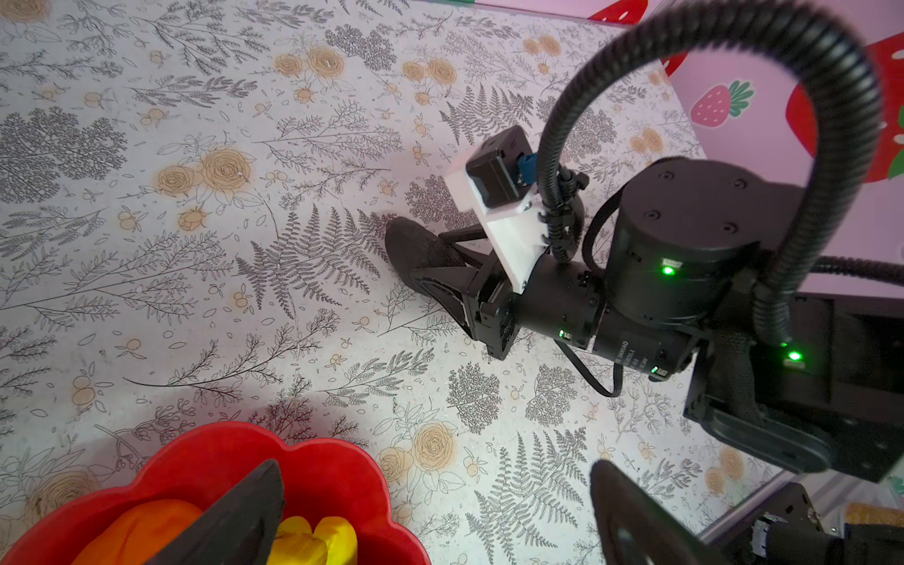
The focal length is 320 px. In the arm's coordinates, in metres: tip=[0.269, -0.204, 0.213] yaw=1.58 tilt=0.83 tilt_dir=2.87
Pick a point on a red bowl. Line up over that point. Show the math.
Red bowl: pixel (334, 481)
Where the gripper would land: (371, 430)
Error right in the picture ≈ -0.027 m
Error up in the picture ≈ -0.030 m
Picture right, in the arm's axes = (cos(yaw), sin(yaw)) = (cos(1.58), sin(1.58)) = (-0.009, 1.000)
Picture up, in the arm's axes = (-sin(yaw), cos(yaw)) = (-1.000, -0.009)
Move = error right × picture right + error up × picture up = -0.027 × (-0.009, 1.000) + (-0.030) × (-1.000, -0.009) = (0.030, -0.027) m
Target = tip + move = (0.269, -0.204) + (0.030, -0.027) = (0.299, -0.231) m
Length of the move = √(0.030² + (-0.027)²) = 0.040 m
Lined up already (within 0.02 m)? 0.040 ≥ 0.02, so no
